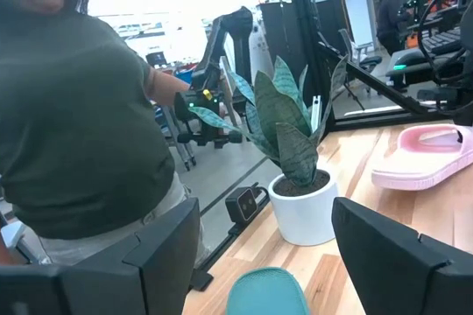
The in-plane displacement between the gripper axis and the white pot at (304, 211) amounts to three inches to the right and five inches down.
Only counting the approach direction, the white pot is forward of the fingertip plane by nine inches.
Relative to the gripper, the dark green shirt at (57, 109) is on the left.
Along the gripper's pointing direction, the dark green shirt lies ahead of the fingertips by thirteen inches.
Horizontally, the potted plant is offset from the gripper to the right.
